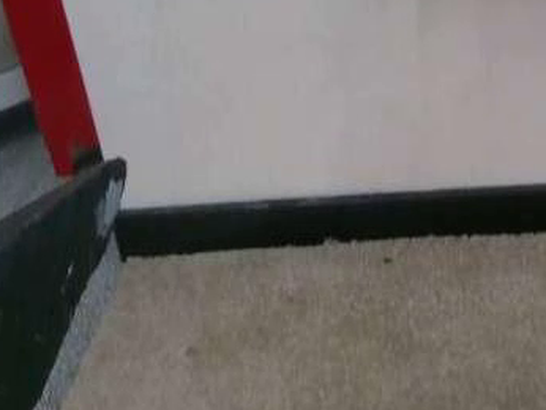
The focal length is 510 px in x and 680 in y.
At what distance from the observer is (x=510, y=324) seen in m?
0.520

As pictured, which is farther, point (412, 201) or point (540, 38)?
point (412, 201)

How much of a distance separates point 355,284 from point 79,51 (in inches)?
14.23

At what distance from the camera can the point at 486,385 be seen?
48.3 centimetres

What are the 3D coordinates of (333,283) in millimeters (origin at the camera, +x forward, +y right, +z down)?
(601, 73, 68)

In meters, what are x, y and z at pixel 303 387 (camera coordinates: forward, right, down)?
(0.524, 0.033, 0.135)

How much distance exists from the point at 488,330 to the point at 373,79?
0.235 m

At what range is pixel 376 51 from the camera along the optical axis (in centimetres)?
52.5

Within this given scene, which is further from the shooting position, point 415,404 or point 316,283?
point 316,283

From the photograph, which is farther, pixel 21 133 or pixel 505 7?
pixel 21 133

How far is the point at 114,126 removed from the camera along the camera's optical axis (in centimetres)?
61.8

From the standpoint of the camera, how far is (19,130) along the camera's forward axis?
96.9cm

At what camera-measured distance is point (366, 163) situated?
23.21 inches

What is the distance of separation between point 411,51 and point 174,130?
0.912 feet

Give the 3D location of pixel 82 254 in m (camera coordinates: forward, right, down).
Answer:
(0.098, -0.033, 0.006)

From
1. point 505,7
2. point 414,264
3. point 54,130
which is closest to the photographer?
point 505,7

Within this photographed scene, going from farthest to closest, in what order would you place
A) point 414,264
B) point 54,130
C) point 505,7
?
point 54,130, point 414,264, point 505,7

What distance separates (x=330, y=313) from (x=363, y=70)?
0.204 m

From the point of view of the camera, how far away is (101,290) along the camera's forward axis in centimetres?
66.4

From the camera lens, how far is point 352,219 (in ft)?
2.037

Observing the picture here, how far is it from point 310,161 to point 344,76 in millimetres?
93

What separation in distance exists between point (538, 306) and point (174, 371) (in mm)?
392

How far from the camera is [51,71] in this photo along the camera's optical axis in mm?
751
